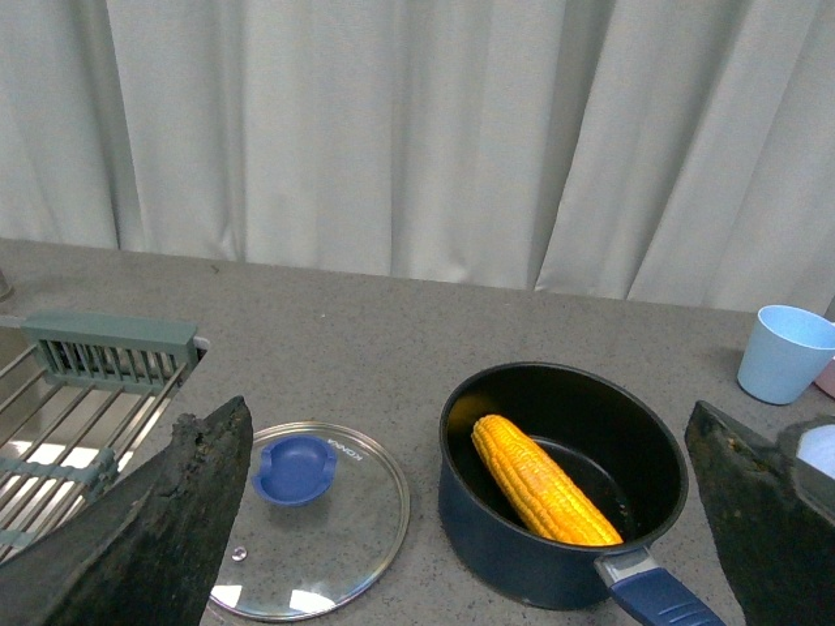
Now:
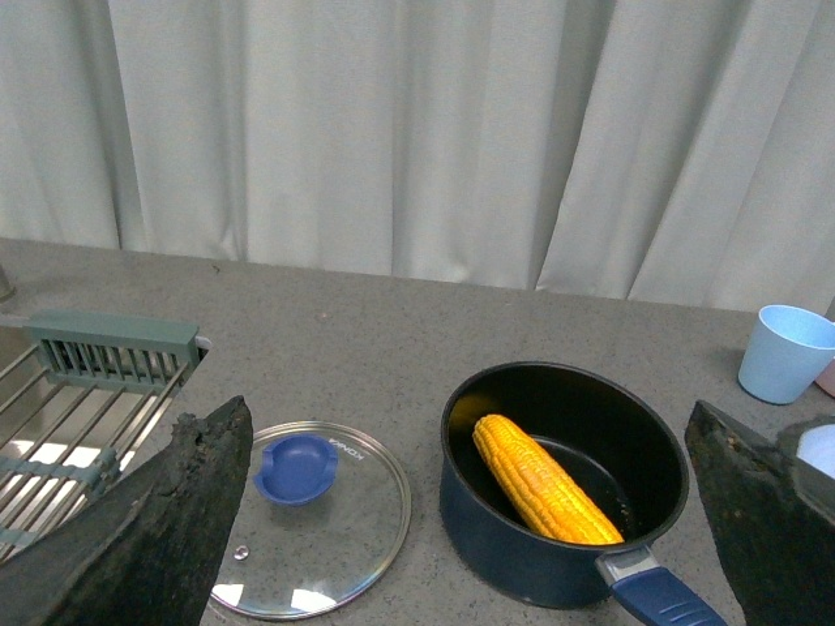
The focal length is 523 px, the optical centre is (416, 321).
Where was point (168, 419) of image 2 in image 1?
[167, 419]
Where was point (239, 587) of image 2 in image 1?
[237, 588]
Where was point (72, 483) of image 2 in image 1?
[70, 483]
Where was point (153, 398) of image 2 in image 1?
[151, 398]
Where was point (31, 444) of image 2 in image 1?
[29, 444]
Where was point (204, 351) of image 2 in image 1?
[202, 351]
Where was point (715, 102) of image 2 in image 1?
[714, 102]
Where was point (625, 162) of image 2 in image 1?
[624, 162]
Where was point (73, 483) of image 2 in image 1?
[71, 483]
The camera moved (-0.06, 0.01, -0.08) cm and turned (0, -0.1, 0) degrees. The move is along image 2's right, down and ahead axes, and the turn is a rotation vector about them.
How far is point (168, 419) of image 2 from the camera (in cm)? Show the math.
In image 1: (167, 419)
Lens distortion: small
Without the rotation = (167, 419) rotated by (0, 0.1, 0) degrees = (168, 419)
Shift in x = 168 - 168 = 0 px, too small to triangulate
Estimated depth ≈ 47.5 cm
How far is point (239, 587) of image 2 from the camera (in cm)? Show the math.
In image 1: (237, 588)
Lens distortion: small
Without the rotation = (237, 588) rotated by (0, 0.1, 0) degrees = (238, 588)
Shift in x = 238 - 239 = -1 px, too small to triangulate
Estimated depth ≈ 34.4 cm
